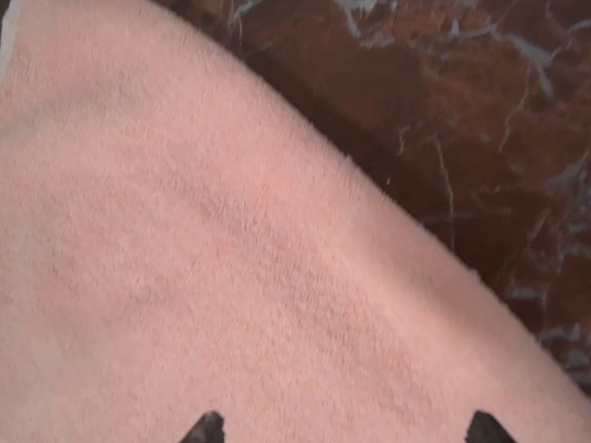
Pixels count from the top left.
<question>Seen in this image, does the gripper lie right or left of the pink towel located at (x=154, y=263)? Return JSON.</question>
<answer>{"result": "right"}</answer>
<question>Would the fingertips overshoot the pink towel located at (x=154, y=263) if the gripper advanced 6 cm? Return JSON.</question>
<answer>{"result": false}</answer>
